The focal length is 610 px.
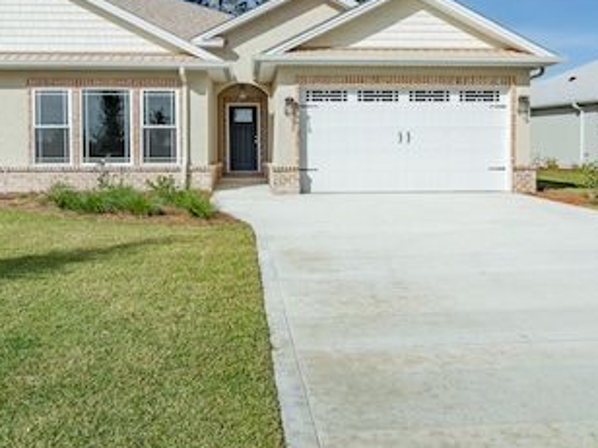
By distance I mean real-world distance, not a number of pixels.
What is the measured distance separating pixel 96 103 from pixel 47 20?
2424 millimetres

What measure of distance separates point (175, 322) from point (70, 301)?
128cm

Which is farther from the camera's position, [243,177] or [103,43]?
[243,177]

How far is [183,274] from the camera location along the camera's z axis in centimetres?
677

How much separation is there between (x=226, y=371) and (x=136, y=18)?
42.5 feet

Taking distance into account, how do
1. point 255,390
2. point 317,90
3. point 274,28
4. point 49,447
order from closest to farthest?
point 49,447 < point 255,390 < point 317,90 < point 274,28

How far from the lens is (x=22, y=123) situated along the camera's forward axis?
1504cm

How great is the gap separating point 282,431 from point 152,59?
1322 cm

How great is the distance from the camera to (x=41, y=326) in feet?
16.2

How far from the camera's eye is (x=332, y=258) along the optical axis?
7.73 metres

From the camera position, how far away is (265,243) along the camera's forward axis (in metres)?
8.83

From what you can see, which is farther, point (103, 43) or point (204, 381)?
point (103, 43)

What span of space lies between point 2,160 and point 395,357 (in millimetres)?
13613

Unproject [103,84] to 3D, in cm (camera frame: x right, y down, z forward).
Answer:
(-493, -356, 1509)

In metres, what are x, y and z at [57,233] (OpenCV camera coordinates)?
(-3.75, 0.13, 9.47)

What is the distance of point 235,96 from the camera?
69.6ft

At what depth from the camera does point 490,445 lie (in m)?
3.23

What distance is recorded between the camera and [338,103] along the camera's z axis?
15.0 meters

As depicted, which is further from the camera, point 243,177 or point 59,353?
point 243,177

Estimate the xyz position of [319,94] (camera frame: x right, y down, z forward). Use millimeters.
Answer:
(508, -3276, 14952)

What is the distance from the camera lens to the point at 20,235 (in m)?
9.26

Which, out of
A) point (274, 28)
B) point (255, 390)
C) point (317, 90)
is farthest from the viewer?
point (274, 28)

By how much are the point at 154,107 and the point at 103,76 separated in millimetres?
1456
